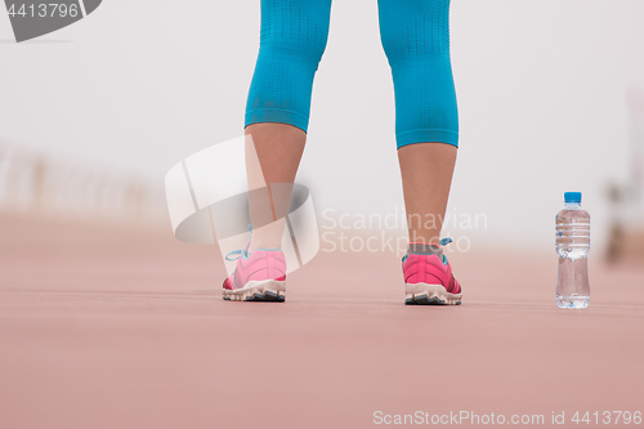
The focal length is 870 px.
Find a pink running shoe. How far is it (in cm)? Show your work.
Pixel: (429, 276)
Endpoints: (415, 244), (442, 304)
Span in pixels = √((442 − 415)² + (304 − 244)²) = 66 px
Physical span ≈ 10.7 cm
Depth = focal length × physical span / span in pixels = 870 × 10.7 / 66 = 141.0 cm
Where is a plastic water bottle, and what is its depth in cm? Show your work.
Pixel: (573, 253)
Endpoints: (572, 192), (573, 307)
Span in pixels = √((573 − 572)² + (307 − 192)²) = 115 px
Physical span ≈ 22.6 cm
Depth = focal length × physical span / span in pixels = 870 × 22.6 / 115 = 171.0 cm
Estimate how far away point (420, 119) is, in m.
1.447
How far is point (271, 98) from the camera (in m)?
1.407
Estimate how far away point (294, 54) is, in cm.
142.8
